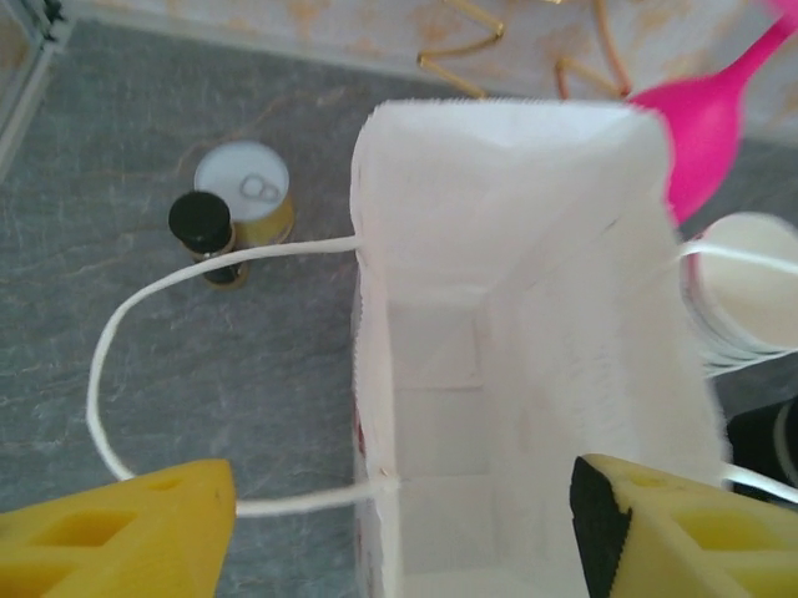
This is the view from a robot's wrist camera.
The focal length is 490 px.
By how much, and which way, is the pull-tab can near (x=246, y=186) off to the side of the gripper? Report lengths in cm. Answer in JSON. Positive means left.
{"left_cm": 12.6}

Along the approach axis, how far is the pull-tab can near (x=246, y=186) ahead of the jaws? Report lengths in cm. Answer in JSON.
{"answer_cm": 32.8}

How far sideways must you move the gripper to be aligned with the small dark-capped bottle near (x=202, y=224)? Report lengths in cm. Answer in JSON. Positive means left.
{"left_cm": 13.6}

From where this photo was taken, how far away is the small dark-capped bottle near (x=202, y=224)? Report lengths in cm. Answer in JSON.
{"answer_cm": 33.7}

